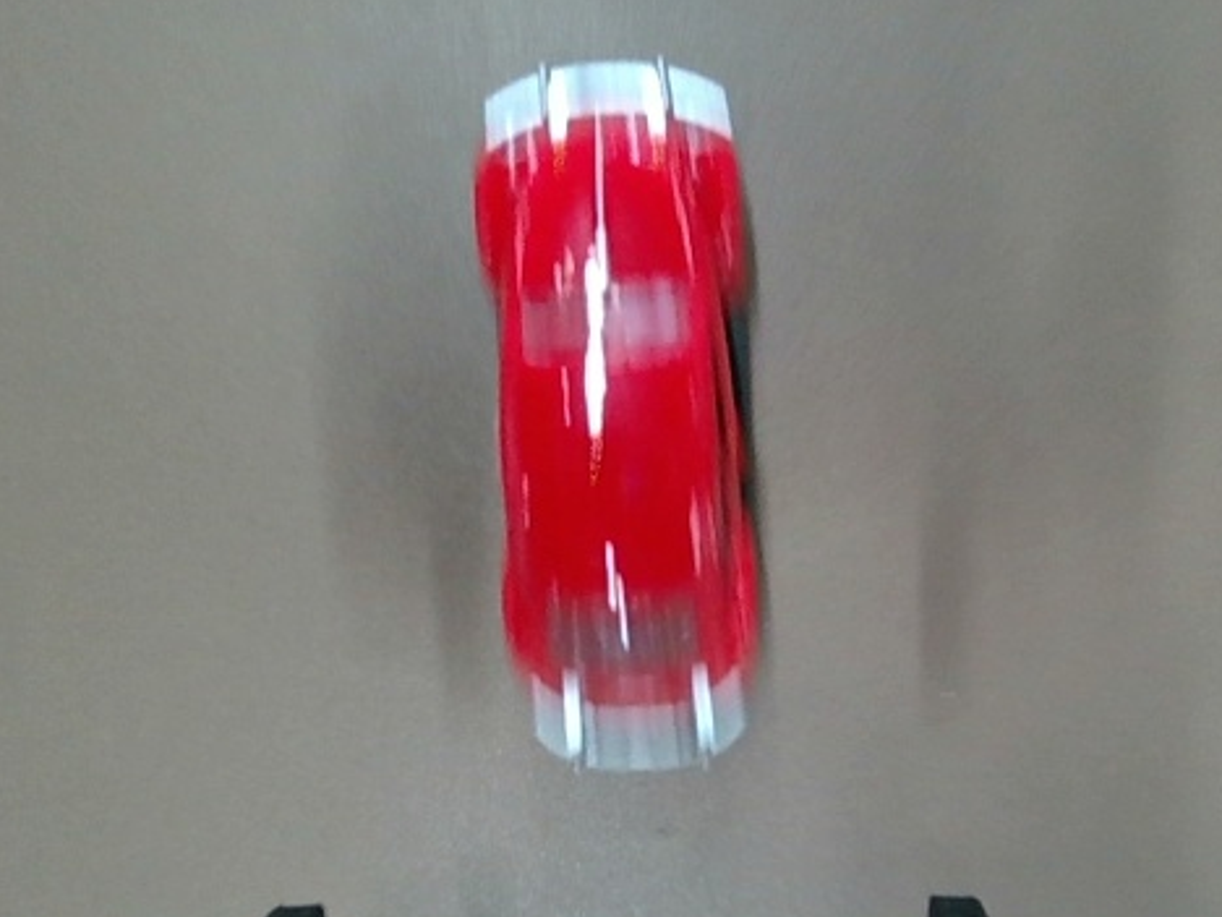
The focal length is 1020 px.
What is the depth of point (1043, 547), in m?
0.191
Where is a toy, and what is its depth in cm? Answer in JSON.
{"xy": [620, 411], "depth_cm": 15.5}
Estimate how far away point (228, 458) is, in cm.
19.1
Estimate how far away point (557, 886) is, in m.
0.200
